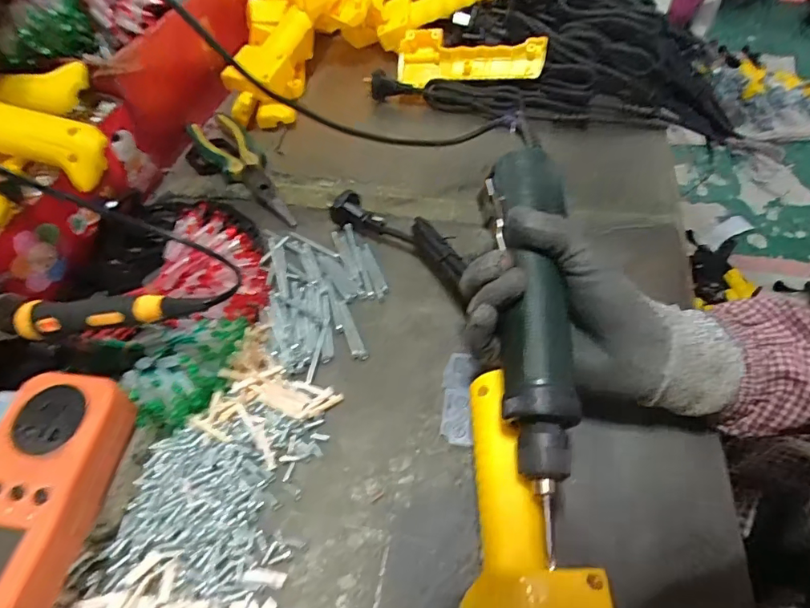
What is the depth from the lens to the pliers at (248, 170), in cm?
50.0
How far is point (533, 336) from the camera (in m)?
0.271
